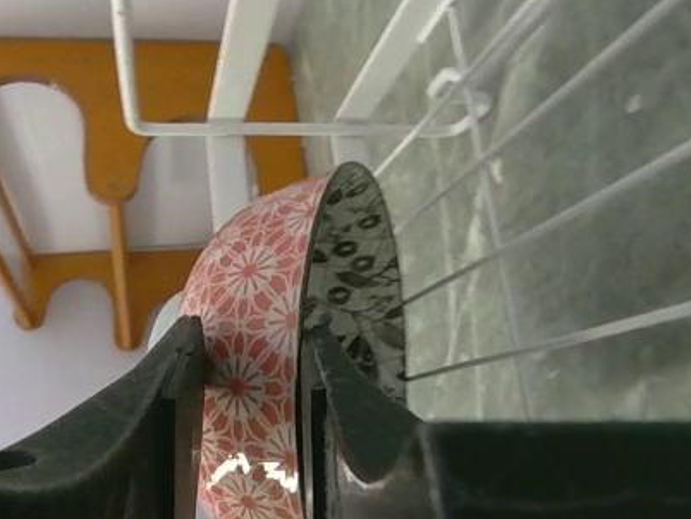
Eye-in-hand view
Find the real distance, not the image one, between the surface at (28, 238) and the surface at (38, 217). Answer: About 68 mm.
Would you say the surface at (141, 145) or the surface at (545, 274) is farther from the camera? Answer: Farther: the surface at (141, 145)
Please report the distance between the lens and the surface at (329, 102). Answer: 485 mm.
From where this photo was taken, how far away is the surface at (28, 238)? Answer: About 892 mm from the camera.
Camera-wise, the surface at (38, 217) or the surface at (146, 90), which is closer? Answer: Pretty sure it's the surface at (146, 90).
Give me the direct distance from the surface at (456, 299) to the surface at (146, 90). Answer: The distance is about 349 mm.
